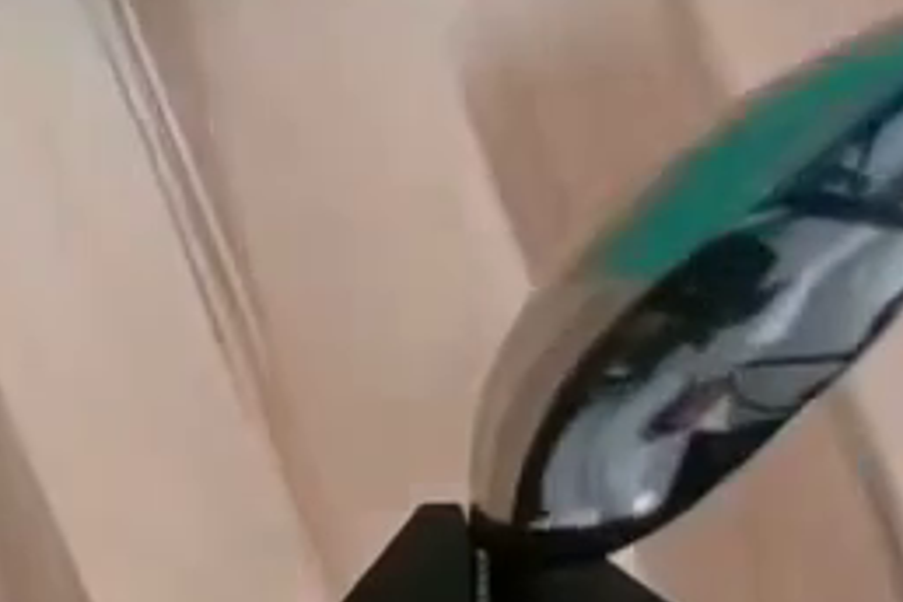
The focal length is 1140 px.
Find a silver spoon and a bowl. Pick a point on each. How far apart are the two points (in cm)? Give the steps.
Silver spoon: at (771, 253), depth ≈ 9.1 cm
Bowl: at (537, 505), depth ≈ 9.6 cm
Offset in the image plane ≈ 2.8 cm
Depth offset = 9.6 − 9.1 = 0.5 cm
Straight-line distance = √(offset in the image plane² + depth offset²) = √(2.8² + 0.5²) = 2.8 cm
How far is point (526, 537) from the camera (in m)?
0.093
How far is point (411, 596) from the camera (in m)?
0.082
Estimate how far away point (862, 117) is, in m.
0.092
